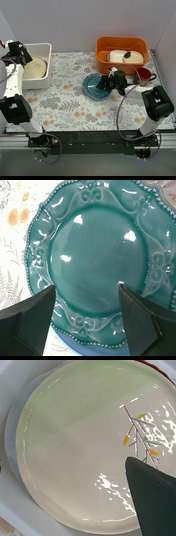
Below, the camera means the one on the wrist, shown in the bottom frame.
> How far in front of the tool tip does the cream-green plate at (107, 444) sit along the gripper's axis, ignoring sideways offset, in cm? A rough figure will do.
roughly 7 centimetres
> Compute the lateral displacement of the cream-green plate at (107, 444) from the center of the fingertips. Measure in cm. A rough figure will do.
right: 5 centimetres
